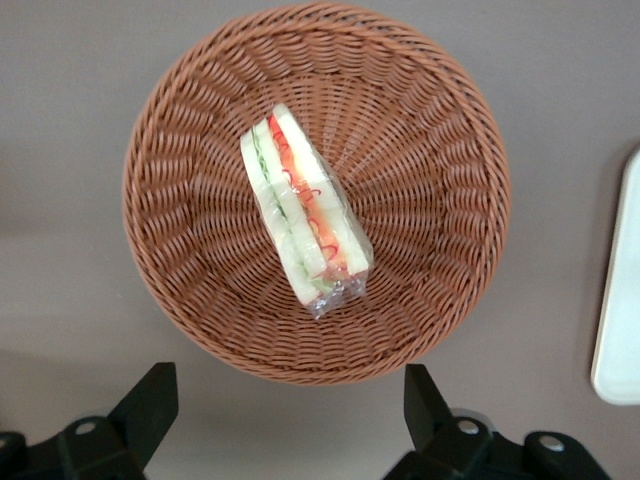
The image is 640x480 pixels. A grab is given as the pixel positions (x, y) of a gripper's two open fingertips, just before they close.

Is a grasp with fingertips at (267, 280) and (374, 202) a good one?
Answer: Yes

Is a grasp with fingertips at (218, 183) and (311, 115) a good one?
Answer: No

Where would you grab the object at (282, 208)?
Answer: [[273, 257], [356, 204]]

